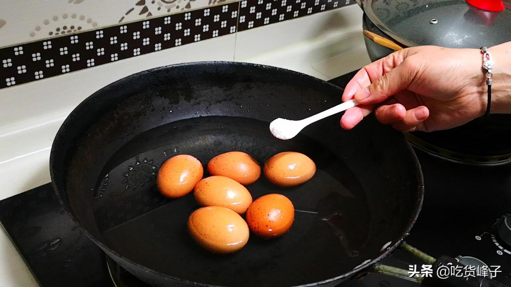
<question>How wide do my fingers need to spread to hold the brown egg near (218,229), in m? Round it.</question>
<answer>0.05</answer>
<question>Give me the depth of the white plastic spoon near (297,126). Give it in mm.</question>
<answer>603</answer>
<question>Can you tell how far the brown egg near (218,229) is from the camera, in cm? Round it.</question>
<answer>54</answer>
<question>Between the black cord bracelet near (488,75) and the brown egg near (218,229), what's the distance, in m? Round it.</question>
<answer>0.26</answer>
